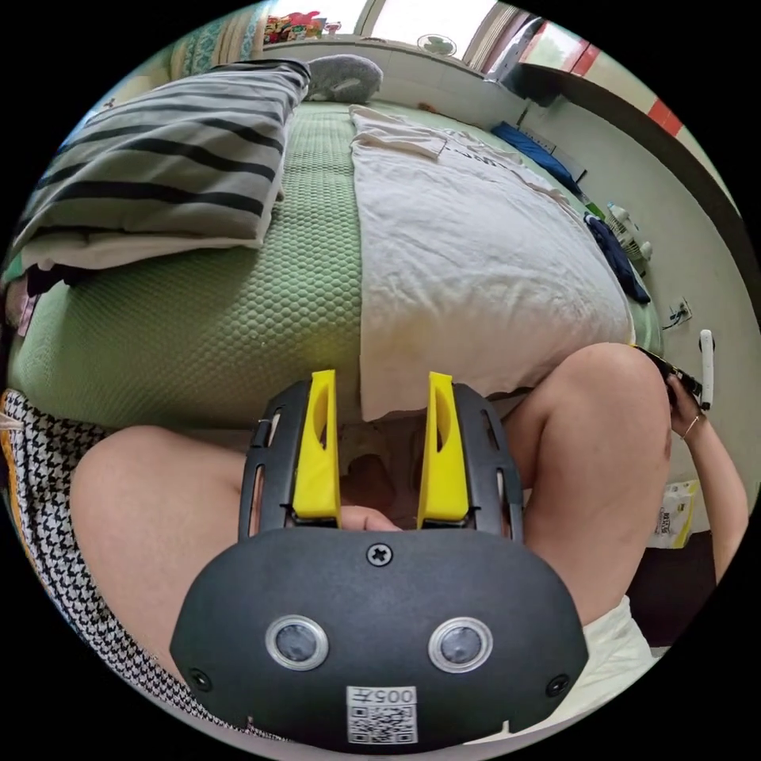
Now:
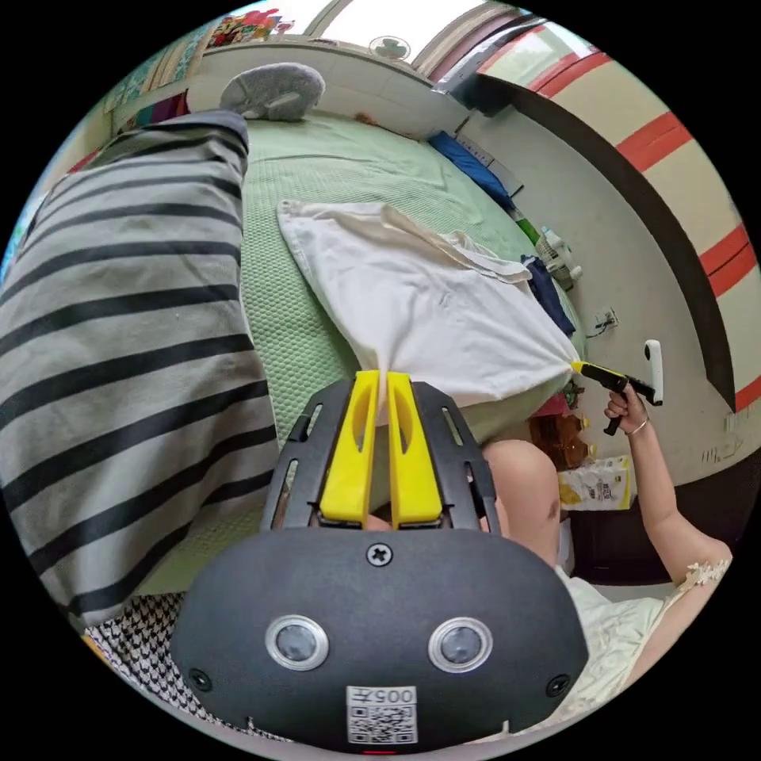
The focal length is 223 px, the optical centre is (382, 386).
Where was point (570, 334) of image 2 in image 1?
[645, 303]
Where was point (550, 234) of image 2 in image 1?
[615, 207]
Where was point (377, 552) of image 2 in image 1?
on the gripper
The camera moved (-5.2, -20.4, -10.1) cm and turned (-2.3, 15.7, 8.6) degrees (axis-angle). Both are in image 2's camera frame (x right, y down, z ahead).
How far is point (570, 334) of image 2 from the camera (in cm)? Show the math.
Same point in image 1: (645, 303)
Lens distortion: too large to triangulate
Depth by eye ≈ 66.5 cm
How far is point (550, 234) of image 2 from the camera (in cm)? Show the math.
Same point in image 1: (615, 207)
Lens distortion: too large to triangulate
Depth by eye ≈ 72.3 cm
